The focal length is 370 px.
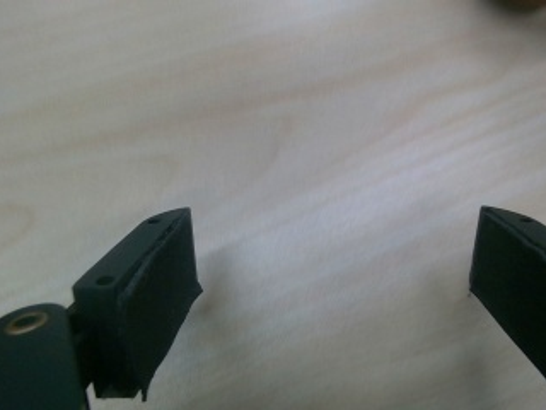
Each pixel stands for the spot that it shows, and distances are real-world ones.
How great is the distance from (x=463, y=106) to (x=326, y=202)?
0.06 metres

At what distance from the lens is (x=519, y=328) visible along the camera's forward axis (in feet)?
0.24

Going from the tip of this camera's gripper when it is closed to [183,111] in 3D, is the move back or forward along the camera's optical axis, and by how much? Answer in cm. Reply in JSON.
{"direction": "forward", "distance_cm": 2.7}

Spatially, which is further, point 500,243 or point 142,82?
point 142,82

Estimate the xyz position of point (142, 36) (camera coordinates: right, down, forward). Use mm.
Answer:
(-52, -68, 152)

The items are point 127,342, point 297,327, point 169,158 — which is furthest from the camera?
point 169,158

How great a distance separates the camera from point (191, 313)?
11.5 centimetres

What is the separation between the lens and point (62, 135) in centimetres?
13.9

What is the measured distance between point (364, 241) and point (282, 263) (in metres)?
0.03

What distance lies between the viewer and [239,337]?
0.366 ft

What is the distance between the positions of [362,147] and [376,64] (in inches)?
1.46

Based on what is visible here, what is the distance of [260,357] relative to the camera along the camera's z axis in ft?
0.36

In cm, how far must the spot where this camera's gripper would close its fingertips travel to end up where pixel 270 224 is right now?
2.0

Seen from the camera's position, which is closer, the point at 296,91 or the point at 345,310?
the point at 345,310

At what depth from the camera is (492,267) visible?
8.2 centimetres

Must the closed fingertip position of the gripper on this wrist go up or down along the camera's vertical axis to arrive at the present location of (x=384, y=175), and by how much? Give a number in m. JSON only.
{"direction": "up", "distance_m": 0.018}

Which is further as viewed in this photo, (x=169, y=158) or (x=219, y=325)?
(x=169, y=158)

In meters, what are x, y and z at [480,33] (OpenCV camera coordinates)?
(0.084, -0.069, 0.144)

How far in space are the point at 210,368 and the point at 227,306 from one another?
0.02 metres

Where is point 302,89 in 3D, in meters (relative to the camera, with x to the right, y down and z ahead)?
(0.011, -0.044, 0.139)

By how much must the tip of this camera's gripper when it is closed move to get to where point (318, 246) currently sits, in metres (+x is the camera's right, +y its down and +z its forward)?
(-0.002, 0.006, 0.007)

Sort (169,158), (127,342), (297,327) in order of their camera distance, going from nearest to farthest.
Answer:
(127,342)
(297,327)
(169,158)

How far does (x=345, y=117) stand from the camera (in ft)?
0.44

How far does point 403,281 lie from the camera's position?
11.4 centimetres

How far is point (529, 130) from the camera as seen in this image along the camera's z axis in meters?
0.13

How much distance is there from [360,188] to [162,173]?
0.07m

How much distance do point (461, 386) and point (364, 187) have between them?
6.7 cm
